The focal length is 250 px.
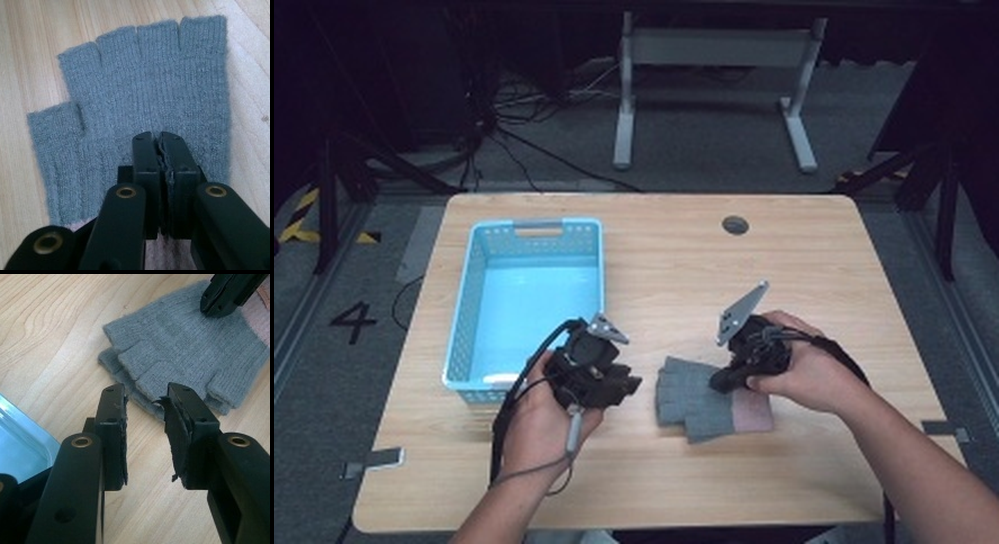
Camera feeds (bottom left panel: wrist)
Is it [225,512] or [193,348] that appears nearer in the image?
[225,512]

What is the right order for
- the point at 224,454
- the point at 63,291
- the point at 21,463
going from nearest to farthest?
the point at 224,454, the point at 21,463, the point at 63,291

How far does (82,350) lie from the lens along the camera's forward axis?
21.1cm

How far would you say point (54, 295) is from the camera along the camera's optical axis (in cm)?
22.3

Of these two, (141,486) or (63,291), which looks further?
(63,291)

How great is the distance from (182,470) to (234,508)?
2.2cm

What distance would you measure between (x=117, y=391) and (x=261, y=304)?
17.8cm

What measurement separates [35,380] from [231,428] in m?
0.170

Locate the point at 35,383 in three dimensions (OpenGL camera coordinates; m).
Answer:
(-0.080, 0.020, -0.194)

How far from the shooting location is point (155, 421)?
20.3 centimetres

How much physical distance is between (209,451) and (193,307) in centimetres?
15.5

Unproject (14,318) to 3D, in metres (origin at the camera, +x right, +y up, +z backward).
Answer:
(-0.105, 0.079, -0.208)

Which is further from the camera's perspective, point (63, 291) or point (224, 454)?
point (63, 291)

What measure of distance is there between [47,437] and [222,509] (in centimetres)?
7.2

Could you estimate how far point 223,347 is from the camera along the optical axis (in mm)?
200

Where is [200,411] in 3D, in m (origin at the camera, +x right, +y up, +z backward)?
(0.023, -0.001, -0.088)

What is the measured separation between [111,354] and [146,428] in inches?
2.72

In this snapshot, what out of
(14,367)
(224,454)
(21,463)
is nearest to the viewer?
(224,454)

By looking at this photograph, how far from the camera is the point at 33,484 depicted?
0.069m

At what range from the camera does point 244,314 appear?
209 mm

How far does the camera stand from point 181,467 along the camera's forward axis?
0.090 metres

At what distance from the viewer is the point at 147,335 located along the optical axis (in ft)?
0.627

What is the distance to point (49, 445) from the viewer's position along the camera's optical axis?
0.102 meters
